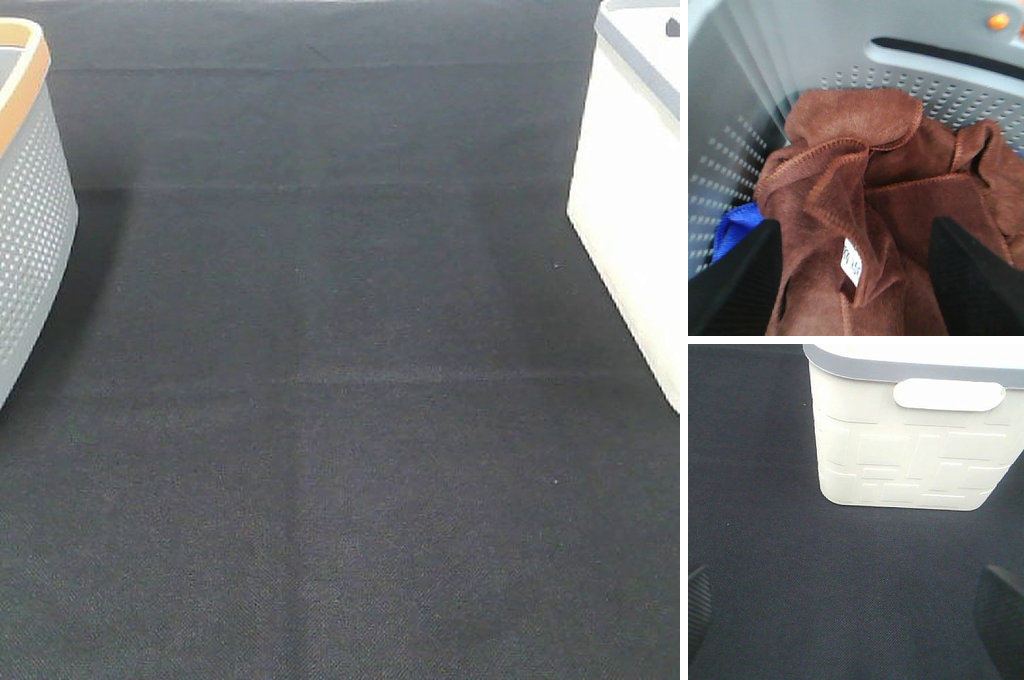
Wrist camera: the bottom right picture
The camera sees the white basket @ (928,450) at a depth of 34.0 centimeters.
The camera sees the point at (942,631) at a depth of 34.0 centimeters.
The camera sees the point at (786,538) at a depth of 38.4 centimeters.
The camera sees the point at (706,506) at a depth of 40.0 centimeters.
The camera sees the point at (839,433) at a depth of 32.4 centimeters.
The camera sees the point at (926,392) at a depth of 28.3 centimeters.
